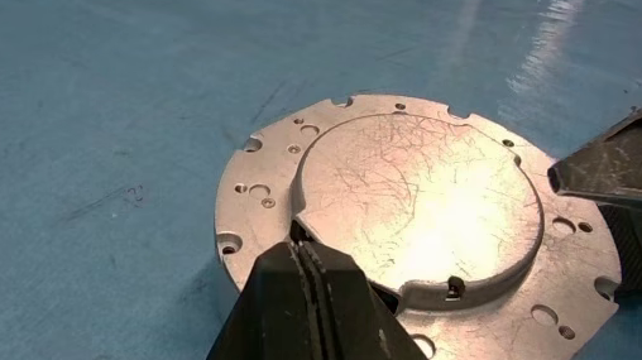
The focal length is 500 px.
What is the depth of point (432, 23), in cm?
32.2
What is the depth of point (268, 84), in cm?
24.5
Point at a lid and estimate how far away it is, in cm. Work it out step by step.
Location: (418, 201)
Opposite edges: (258, 131), (579, 348)
Size in the image = √((579 - 258)² + (348 - 131)²) = 387 px
True size ≈ 9.2 cm
Depth = focal length · true size / size in the image = 500 · 9.2 / 387 = 11.9 cm
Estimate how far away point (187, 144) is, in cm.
20.1
